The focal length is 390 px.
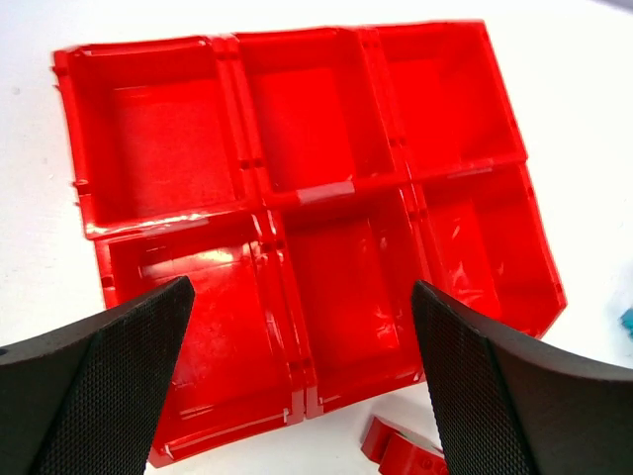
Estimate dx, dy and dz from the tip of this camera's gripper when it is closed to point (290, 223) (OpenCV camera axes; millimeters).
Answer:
(-16, -32, 186)

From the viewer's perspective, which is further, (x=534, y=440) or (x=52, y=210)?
(x=52, y=210)

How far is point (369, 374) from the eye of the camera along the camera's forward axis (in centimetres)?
33.9

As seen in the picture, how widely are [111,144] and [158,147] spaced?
40 mm

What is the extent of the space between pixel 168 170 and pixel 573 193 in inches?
17.65

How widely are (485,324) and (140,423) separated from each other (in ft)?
0.326

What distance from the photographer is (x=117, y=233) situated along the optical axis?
0.261 meters

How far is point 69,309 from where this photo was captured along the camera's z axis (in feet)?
1.059

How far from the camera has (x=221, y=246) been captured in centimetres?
35.2

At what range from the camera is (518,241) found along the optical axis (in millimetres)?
364

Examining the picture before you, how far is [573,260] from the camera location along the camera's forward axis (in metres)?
0.438

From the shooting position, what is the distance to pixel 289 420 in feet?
1.000

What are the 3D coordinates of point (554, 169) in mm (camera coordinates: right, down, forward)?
(280, -82, 449)

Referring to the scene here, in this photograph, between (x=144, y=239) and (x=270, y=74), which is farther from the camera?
(x=270, y=74)

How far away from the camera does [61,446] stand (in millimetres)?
76

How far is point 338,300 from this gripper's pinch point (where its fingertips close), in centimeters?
22.7

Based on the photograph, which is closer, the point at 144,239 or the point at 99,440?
the point at 99,440

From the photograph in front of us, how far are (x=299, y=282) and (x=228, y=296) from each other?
0.215 ft

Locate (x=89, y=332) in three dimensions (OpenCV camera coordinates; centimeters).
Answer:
(-5.4, 2.2, 9.2)

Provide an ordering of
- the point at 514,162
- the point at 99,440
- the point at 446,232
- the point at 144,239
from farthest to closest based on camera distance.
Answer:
1. the point at 446,232
2. the point at 514,162
3. the point at 144,239
4. the point at 99,440

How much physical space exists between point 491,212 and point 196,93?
31.3 cm

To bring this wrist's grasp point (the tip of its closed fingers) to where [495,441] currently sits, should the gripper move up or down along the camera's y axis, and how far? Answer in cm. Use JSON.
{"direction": "down", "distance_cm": 2.6}

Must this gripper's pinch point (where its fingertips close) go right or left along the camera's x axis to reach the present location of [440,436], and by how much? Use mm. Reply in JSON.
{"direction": "right", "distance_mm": 44}

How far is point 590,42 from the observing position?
0.488m

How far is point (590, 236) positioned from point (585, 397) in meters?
0.485

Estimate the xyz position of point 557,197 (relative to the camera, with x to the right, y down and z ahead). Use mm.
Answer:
(281, -49, 445)

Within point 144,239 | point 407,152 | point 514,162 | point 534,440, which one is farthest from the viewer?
point 514,162
